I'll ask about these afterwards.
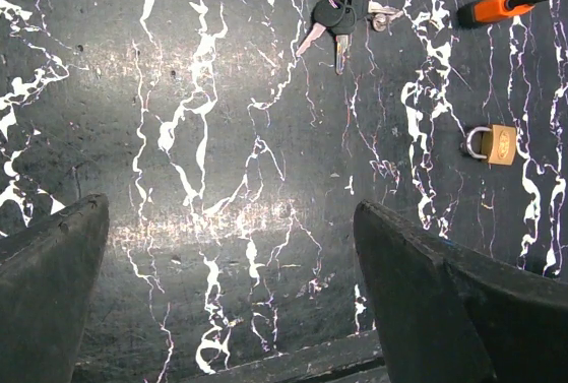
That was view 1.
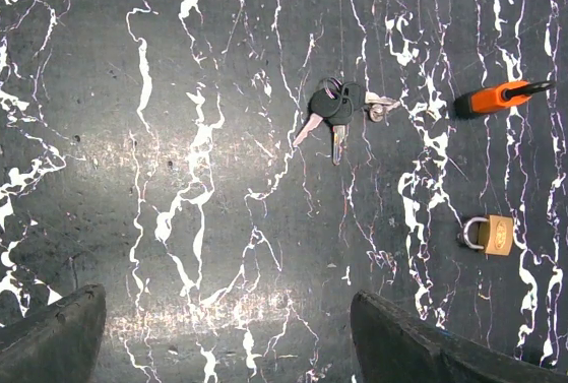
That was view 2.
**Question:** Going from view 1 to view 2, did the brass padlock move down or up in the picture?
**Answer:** down

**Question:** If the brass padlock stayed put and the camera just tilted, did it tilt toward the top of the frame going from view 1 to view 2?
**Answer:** yes

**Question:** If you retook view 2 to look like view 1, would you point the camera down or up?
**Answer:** down

